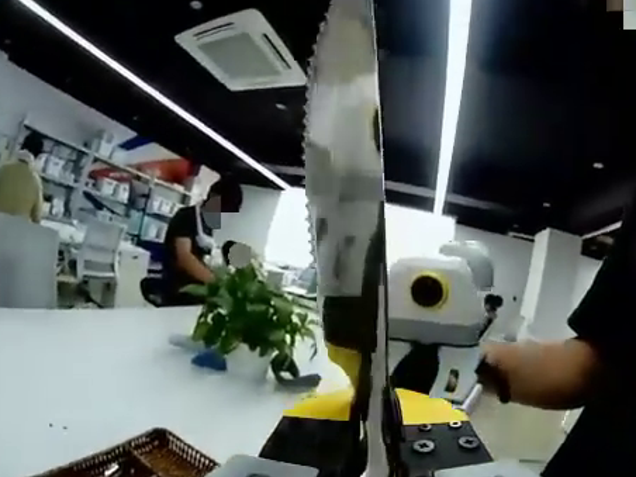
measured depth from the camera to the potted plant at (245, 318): 739 millimeters
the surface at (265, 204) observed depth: 6679 millimeters
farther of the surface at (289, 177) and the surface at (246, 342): The surface at (289, 177)
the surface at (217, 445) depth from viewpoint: 465 millimeters
